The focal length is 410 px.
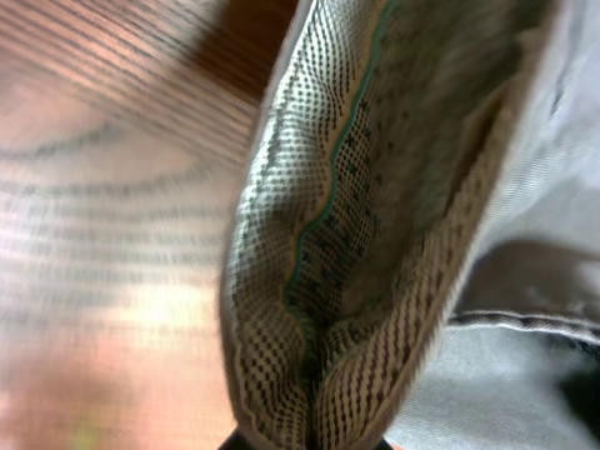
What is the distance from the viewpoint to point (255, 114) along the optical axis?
136 mm

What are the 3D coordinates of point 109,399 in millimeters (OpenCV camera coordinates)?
(-83, 76, 179)

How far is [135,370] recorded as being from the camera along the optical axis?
0.175 metres

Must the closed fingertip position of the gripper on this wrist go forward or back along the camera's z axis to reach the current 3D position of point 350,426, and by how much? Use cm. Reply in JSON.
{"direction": "back", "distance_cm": 3.5}

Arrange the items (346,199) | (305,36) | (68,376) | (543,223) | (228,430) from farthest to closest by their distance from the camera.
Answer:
(228,430) → (543,223) → (68,376) → (346,199) → (305,36)

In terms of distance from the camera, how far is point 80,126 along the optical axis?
12.2 centimetres

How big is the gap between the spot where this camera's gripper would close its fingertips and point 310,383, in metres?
0.005

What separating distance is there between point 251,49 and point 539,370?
23.1 centimetres

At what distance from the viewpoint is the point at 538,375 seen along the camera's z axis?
230 mm

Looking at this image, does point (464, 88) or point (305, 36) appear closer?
point (305, 36)

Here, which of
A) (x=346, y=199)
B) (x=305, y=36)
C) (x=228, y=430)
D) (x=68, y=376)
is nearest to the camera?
(x=305, y=36)

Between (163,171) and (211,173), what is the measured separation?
1.6 cm

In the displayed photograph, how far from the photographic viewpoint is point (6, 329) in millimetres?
147

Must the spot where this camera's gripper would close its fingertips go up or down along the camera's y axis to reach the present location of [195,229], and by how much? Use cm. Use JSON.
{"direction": "up", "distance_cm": 3.2}

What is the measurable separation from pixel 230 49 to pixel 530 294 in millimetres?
183

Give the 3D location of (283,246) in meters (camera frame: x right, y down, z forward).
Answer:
(-0.005, 0.006, 0.115)

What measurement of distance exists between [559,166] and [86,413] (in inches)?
9.22

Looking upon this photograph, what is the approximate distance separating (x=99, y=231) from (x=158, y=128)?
0.042 metres

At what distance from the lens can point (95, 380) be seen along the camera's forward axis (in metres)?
0.171

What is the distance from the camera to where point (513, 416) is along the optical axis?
238mm

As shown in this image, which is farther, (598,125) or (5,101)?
(598,125)

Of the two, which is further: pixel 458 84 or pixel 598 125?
pixel 598 125

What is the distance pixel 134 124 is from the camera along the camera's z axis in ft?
0.414

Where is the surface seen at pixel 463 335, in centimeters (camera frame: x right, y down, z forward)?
(8.3, 5.7, 20.4)

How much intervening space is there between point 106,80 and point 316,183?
0.221 ft

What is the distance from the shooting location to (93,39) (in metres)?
0.112

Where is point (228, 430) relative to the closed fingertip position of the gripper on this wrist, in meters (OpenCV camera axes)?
(-0.040, 0.075, 0.120)
